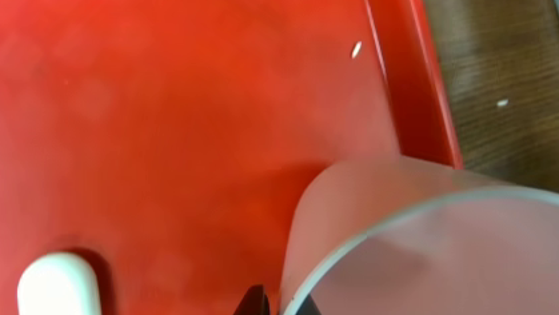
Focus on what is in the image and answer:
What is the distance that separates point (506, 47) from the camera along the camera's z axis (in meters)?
0.200

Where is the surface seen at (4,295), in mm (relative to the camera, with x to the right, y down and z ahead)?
(-83, 42, 131)

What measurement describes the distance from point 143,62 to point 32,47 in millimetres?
33

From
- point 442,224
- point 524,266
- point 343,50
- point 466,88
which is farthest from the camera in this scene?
point 466,88

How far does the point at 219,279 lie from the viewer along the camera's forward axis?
151mm

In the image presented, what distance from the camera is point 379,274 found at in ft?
0.498

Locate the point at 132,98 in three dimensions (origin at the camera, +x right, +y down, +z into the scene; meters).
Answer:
(-0.049, -0.020, 0.144)

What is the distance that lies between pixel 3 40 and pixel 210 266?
9.7 cm

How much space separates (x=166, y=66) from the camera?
148 mm

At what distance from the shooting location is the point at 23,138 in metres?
0.134

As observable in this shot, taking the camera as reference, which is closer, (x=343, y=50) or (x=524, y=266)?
(x=524, y=266)

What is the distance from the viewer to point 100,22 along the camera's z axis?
0.142 metres

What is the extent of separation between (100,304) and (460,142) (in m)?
0.155

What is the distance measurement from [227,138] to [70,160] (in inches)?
2.02

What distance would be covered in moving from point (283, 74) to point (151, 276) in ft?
0.279

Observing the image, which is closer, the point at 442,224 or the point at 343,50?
the point at 442,224

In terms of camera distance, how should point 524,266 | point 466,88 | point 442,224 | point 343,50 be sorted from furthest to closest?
point 466,88, point 343,50, point 442,224, point 524,266

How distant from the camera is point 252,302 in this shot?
0.083 m

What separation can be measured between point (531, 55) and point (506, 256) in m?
0.123

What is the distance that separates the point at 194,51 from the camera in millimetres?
151

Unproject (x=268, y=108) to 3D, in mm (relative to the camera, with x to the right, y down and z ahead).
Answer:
(-4, -18, 159)

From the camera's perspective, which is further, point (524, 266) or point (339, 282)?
point (339, 282)

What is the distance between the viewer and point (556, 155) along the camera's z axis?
0.207 metres
